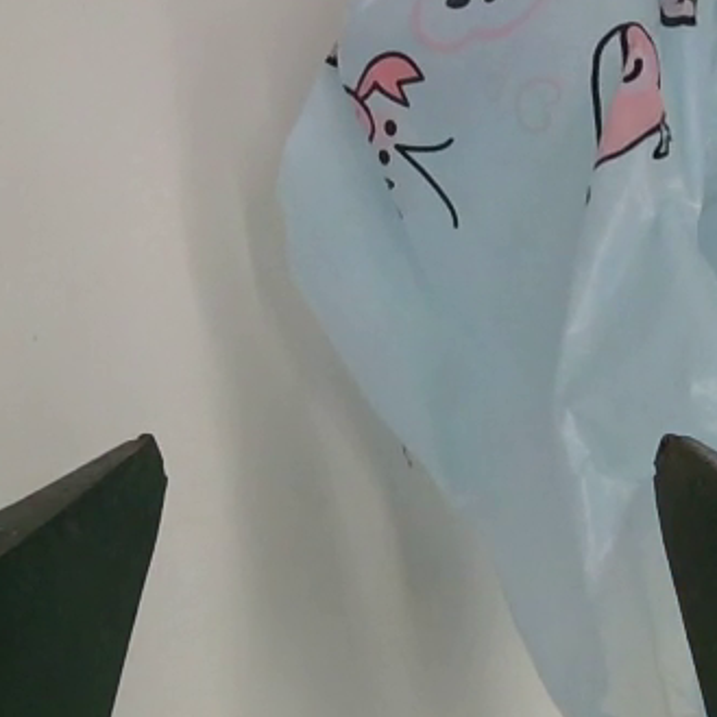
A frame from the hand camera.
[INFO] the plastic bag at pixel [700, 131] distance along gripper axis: 5.5 inches
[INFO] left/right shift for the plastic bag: right 3.6 inches
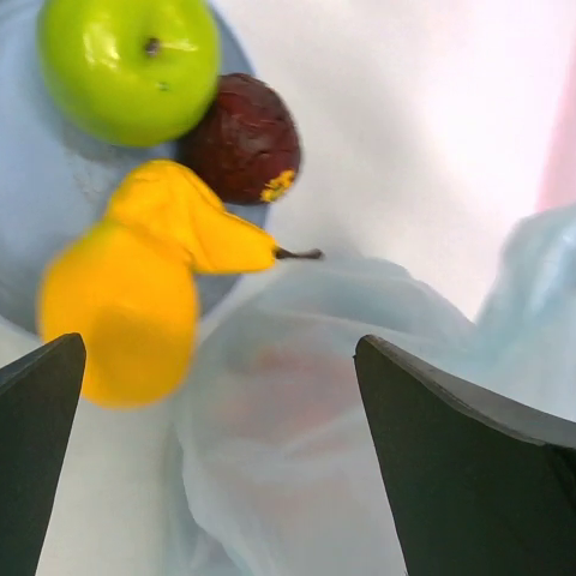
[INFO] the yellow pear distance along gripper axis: 1.4 inches
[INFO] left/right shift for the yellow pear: left 1.5 inches
